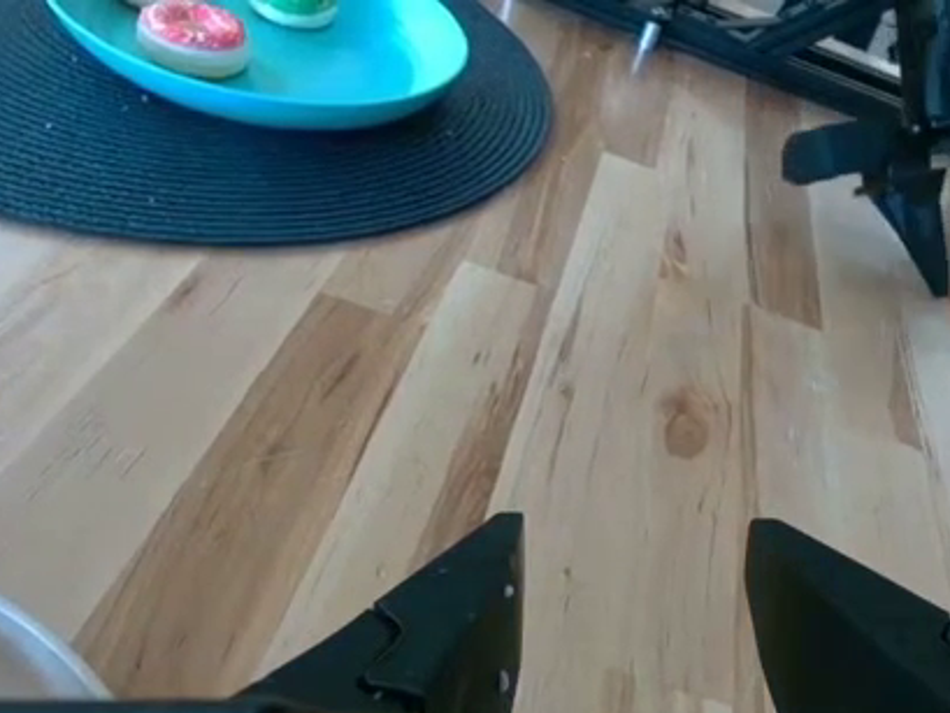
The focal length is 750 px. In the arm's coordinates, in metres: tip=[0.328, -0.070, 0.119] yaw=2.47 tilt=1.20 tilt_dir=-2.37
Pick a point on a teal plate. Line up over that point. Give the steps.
Teal plate: at (342, 77)
Spot straight below the gripper: below the picture
Gap right in the picture ≈ -0.120 m
Gap up in the picture ≈ 0.349 m
Picture right, in the arm's axes = (cos(yaw), sin(yaw)) = (cos(2.47), sin(2.47)) = (-0.783, 0.622)
Picture up, in the arm's axes = (-sin(yaw), cos(yaw)) = (-0.622, -0.783)
Move = gap right × picture right + gap up × picture up = -0.120 × (-0.783, 0.622) + 0.349 × (-0.622, -0.783) = (-0.123, -0.348) m
Goal = tip + move = (0.328, -0.070) + (-0.123, -0.348) = (0.205, -0.418) m
Distance to move = √((-0.123)² + (-0.348)²) = 0.369 m
Lined up before the move (within 0.02 m)? 0.369 ≥ 0.02, so no
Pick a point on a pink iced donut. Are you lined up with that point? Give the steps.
Pink iced donut: at (193, 35)
Spot straight below the gripper: below the picture
Gap right in the picture ≈ -0.181 m
Gap up in the picture ≈ 0.311 m
Picture right, in the arm's axes = (cos(yaw), sin(yaw)) = (cos(2.47), sin(2.47)) = (-0.783, 0.622)
Picture up, in the arm's axes = (-sin(yaw), cos(yaw)) = (-0.622, -0.783)
Move = gap right × picture right + gap up × picture up = -0.181 × (-0.783, 0.622) + 0.311 × (-0.622, -0.783) = (-0.052, -0.356) m
Goal = tip + move = (0.328, -0.070) + (-0.052, -0.356) = (0.276, -0.426) m
Distance to move = √((-0.052)² + (-0.356)²) = 0.360 m
Lined up (within 0.02 m)? 0.360 ≥ 0.02, so no
